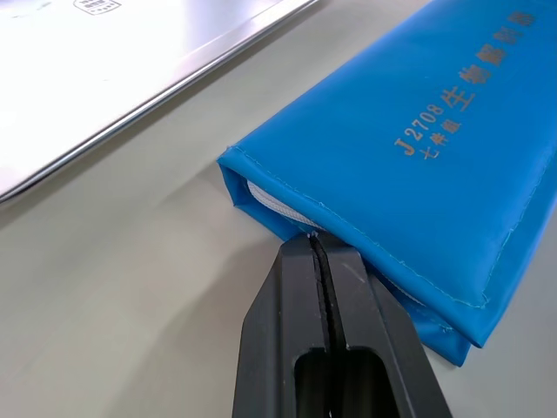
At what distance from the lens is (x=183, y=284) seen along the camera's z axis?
0.335ft

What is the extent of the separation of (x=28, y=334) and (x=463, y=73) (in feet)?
0.539

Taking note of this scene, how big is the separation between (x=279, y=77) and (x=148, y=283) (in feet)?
0.387

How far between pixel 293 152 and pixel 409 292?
0.162 feet

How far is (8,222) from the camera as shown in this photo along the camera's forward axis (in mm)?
108

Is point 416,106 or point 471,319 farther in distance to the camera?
point 416,106

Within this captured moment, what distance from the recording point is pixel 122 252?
0.107 m

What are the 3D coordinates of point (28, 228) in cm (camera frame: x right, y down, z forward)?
(-8.1, 0.7, 10.8)

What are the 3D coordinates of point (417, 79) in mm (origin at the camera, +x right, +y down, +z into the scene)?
(50, -46, 123)

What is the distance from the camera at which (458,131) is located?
109 mm

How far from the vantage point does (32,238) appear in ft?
0.349

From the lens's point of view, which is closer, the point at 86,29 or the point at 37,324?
the point at 37,324

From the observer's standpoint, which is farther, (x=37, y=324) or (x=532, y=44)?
(x=532, y=44)

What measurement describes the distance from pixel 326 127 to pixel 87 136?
3.56 inches

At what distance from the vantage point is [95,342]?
0.297 ft

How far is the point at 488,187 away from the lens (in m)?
0.098

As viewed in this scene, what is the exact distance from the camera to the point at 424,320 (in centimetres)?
9.1

